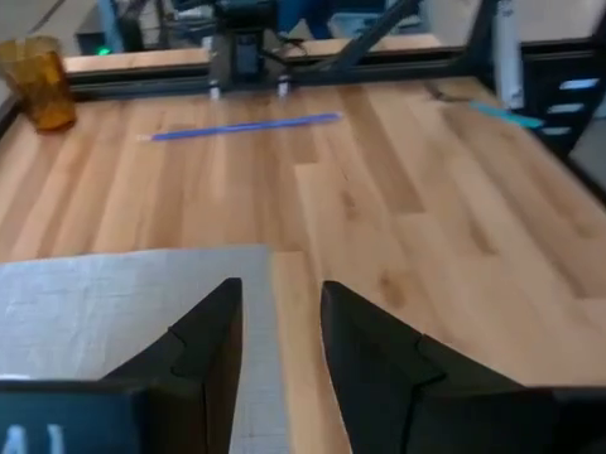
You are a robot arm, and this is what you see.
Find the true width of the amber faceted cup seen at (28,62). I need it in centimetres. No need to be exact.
My estimate is 7 cm.
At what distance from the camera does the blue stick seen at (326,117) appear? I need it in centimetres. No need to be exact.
Close to 61 cm.
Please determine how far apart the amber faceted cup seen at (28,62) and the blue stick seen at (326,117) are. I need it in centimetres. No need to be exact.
~42 cm
